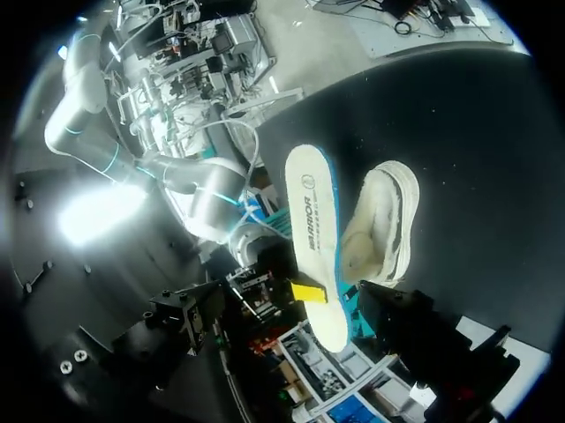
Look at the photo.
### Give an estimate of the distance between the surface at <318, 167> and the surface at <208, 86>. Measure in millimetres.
They're about 3366 mm apart.

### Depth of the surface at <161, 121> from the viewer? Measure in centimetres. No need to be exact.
I'd say 136 cm.

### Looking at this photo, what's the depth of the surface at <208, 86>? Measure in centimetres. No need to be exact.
That's 228 cm.

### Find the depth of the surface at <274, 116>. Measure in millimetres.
Approximately 452 mm.

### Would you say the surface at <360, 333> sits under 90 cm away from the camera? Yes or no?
no

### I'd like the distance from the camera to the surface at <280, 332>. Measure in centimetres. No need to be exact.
Close to 229 cm.

